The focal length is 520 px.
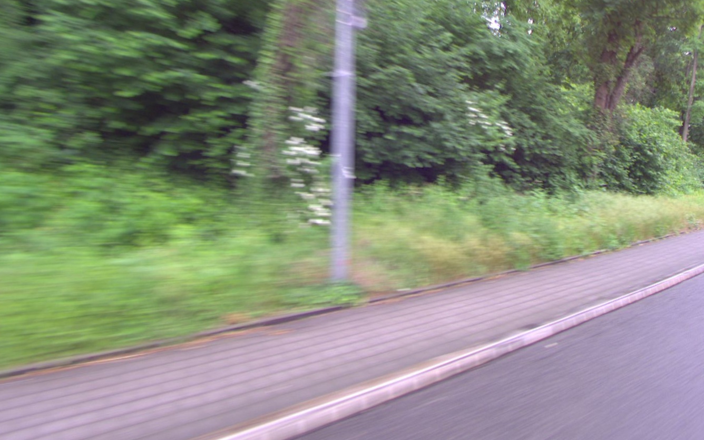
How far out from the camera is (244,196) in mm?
8081

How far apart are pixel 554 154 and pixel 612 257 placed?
8.55m

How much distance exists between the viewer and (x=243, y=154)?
7.87 metres

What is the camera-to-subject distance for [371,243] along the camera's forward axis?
6.95 metres

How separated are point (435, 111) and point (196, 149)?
512 cm

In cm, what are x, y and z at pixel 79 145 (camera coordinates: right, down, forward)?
(-412, -110, 807)

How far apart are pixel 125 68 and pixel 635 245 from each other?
32.5 ft

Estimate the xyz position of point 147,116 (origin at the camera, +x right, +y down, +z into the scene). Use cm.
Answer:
(-363, -178, 939)

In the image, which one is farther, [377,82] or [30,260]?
[377,82]

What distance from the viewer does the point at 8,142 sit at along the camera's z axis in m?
7.85

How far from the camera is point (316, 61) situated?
890 cm

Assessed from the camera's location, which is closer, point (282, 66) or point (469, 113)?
point (282, 66)

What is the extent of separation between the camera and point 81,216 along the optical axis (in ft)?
20.8

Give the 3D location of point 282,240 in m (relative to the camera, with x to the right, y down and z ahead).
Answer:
(-1.00, 0.27, 7.64)

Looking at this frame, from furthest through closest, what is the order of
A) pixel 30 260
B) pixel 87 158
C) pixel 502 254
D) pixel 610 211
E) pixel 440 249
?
pixel 610 211, pixel 87 158, pixel 502 254, pixel 440 249, pixel 30 260

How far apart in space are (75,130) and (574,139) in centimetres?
1503

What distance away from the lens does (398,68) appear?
35.6 ft

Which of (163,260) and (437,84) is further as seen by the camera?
(437,84)

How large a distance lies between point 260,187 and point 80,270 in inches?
115

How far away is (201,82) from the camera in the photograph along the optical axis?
27.1ft

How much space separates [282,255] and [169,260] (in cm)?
135

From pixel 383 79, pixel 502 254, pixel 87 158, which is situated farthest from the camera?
pixel 383 79

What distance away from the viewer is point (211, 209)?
27.4 feet
